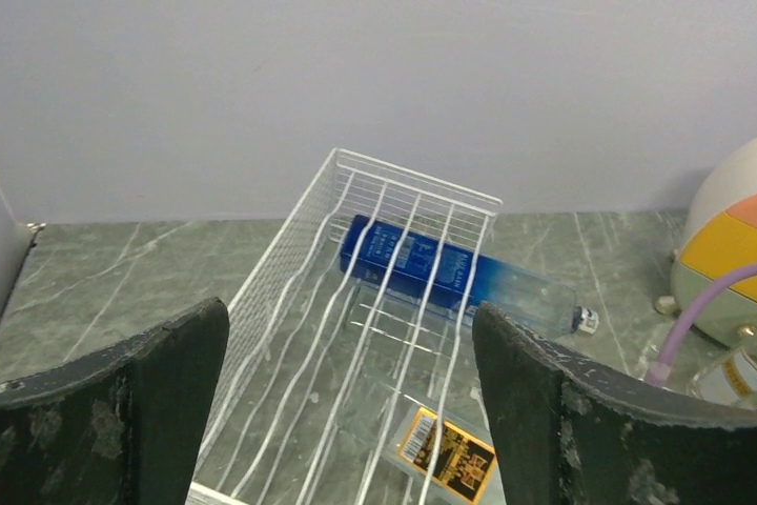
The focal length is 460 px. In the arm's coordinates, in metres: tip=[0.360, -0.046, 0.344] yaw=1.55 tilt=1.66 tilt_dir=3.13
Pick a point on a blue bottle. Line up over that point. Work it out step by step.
Blue bottle: pixel (417, 264)
Spot straight below the gripper: below the picture
Offset right in the picture: about 0.095 m
Offset up in the picture: about 0.267 m
Picture right, in the arm's axes = (cos(yaw), sin(yaw)) = (cos(1.55), sin(1.55)) = (0.021, 1.000)
Picture up, in the arm's axes = (-sin(yaw), cos(yaw)) = (-1.000, 0.021)
Move = offset right * picture right + offset up * picture up = 0.095 * (0.021, 1.000) + 0.267 * (-1.000, 0.021) = (-0.265, 0.101) m
New position = tip + move = (0.360, -0.046) + (-0.265, 0.101) = (0.095, 0.055) m
Length of the move = sqrt((-0.265)^2 + 0.101^2) = 0.284 m
Lined up before the move (within 0.02 m)? 0.284 >= 0.02, so no
